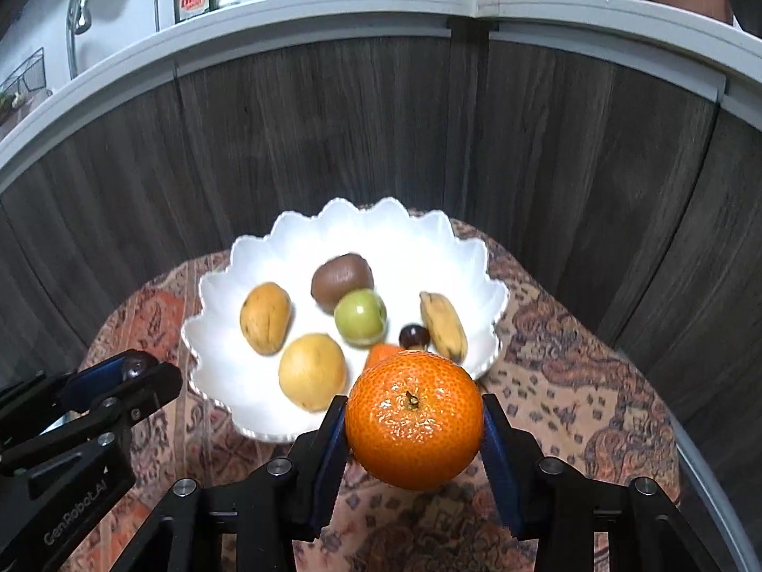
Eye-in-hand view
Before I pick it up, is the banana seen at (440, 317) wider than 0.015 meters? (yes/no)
Yes.
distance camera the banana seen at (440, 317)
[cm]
28.4
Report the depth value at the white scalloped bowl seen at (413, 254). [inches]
14.0
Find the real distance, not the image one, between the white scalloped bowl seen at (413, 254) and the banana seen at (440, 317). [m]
0.102
